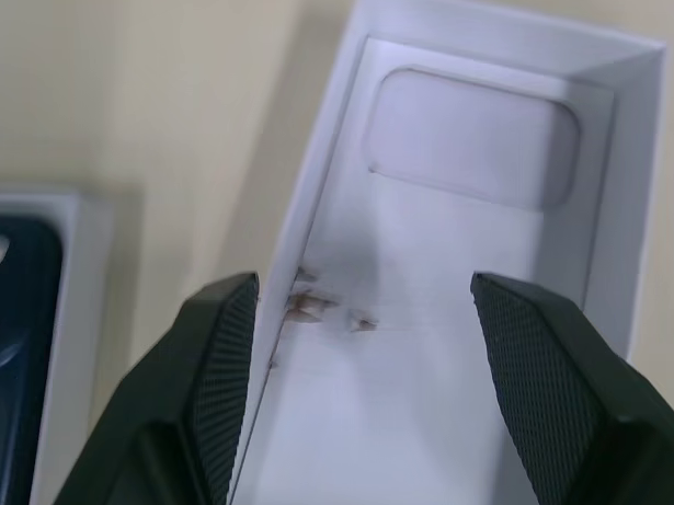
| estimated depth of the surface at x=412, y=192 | 14.4 centimetres |
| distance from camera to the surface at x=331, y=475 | 12.4 centimetres |
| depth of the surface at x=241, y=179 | 14.7 centimetres |
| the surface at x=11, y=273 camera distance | 12.2 centimetres |
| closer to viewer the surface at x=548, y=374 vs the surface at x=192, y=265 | The surface at x=548, y=374 |
